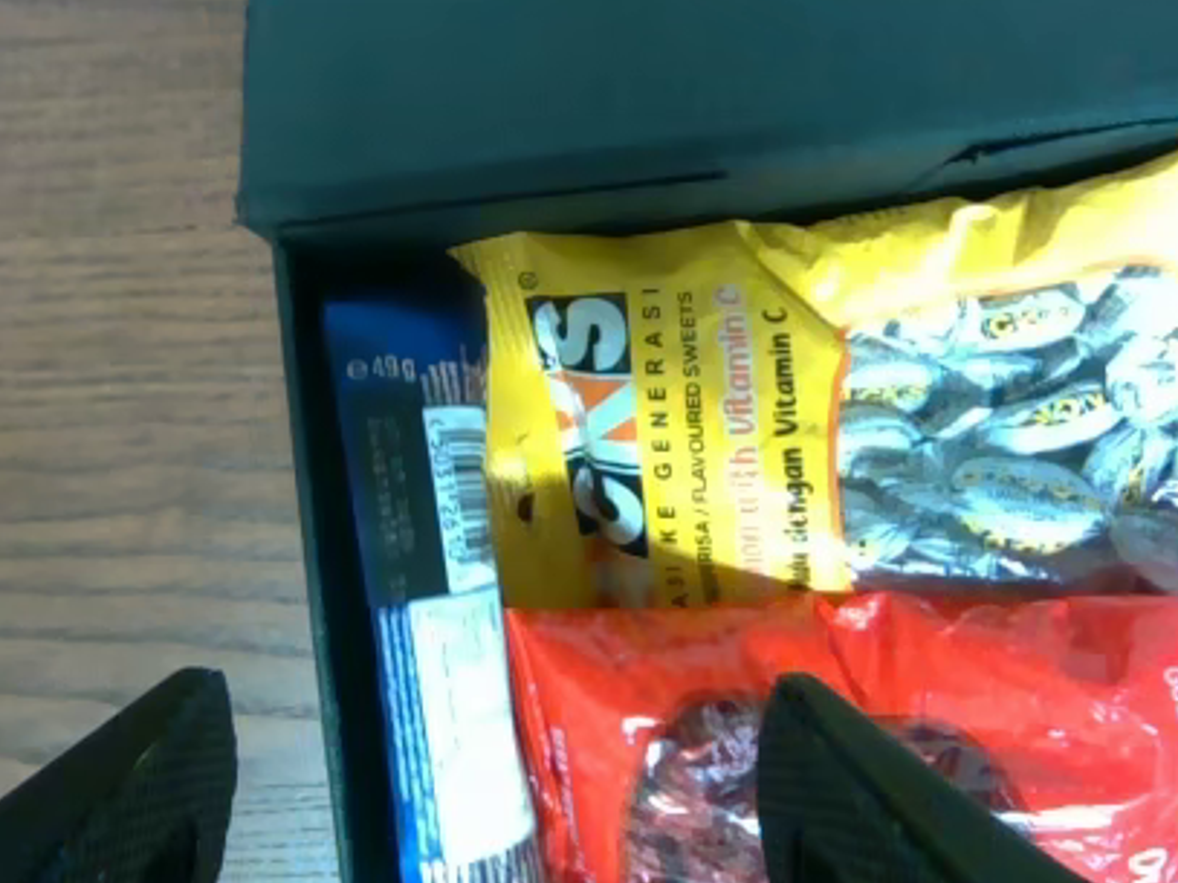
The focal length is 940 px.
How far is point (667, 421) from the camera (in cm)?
17.0
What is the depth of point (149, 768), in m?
0.07
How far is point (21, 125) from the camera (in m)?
0.24
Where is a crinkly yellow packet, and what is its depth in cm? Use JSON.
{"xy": [933, 392], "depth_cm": 17.5}
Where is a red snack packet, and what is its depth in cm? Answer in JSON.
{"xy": [1170, 731], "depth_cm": 14.3}
